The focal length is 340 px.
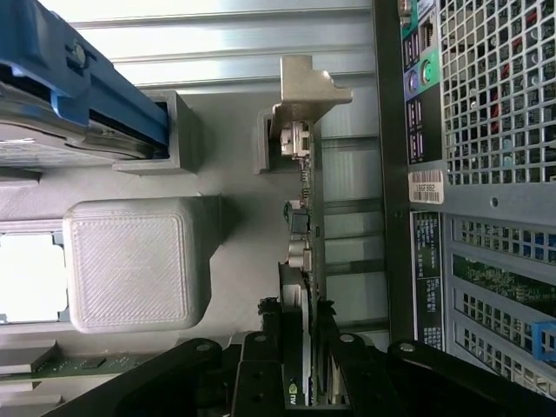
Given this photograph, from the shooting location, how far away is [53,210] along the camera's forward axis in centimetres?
20.3

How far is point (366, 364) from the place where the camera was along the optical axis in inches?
3.53

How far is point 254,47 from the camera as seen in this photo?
20.8 cm

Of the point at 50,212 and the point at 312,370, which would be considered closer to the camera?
the point at 312,370

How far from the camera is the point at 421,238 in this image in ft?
0.673

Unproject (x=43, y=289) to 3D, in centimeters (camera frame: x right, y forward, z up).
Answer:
(-13.3, 19.2, -4.4)

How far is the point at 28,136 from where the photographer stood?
0.097 m

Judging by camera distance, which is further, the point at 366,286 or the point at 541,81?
the point at 366,286

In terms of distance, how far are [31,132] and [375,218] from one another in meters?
0.182

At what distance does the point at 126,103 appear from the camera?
0.119 meters

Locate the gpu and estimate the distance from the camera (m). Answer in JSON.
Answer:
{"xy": [304, 218], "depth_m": 0.144}

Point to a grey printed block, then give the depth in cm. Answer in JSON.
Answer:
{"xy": [130, 260], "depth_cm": 6.9}

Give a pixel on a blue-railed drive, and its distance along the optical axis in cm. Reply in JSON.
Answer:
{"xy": [86, 95], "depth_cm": 9.0}

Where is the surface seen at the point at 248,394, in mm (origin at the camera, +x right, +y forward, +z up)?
(-6, 76, -41)

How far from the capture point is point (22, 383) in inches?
7.30

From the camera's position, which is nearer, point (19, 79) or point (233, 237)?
point (19, 79)

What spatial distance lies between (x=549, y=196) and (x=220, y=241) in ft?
0.502

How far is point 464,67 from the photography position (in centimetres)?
14.2

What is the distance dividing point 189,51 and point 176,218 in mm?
173

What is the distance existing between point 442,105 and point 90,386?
0.254 metres
